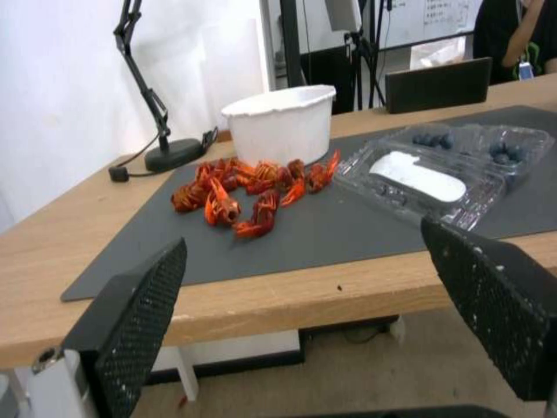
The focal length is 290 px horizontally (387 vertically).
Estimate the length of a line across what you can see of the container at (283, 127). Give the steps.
Actual size: about 18.1 cm
Opposite edges: (231, 133), (329, 122)
Apparent size = sqrt((329 - 231)^2 + (133 - 122)^2) = 99 px
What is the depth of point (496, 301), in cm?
7.9
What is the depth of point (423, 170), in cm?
35.1
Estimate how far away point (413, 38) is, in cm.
239.0
